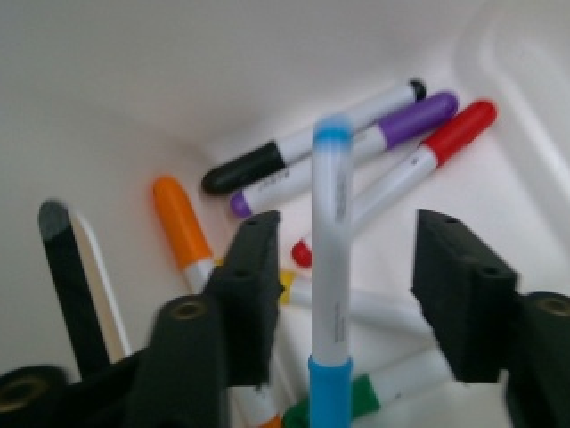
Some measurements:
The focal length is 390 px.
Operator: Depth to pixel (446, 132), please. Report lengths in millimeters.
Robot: I'd say 197 millimeters.
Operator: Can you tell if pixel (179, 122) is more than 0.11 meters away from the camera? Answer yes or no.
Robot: Yes.
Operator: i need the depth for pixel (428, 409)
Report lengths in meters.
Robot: Maybe 0.186 meters.
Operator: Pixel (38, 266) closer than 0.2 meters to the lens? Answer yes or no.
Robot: Yes.
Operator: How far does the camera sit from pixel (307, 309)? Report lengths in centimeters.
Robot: 20.1 centimeters, roughly.
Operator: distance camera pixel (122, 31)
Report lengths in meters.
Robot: That's 0.131 meters.
